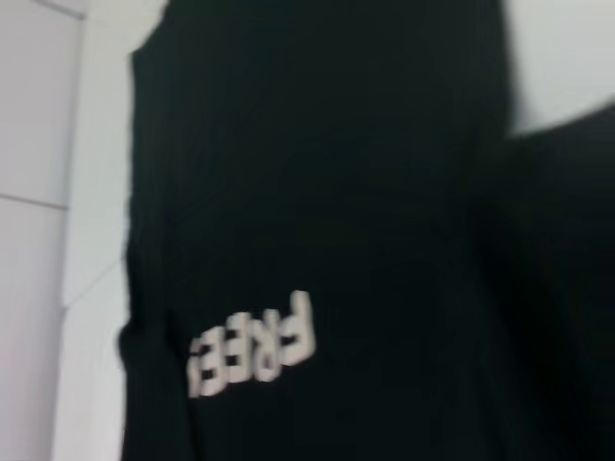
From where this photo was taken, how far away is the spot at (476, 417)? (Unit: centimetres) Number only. 28.0
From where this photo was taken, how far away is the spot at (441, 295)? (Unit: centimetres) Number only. 31.0
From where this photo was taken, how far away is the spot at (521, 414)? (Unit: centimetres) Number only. 25.9
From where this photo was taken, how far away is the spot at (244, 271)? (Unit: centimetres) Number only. 47.9
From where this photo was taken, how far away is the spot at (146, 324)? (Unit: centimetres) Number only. 60.8
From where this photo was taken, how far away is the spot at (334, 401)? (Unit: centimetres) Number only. 36.2
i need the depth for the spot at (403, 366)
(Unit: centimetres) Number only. 32.2
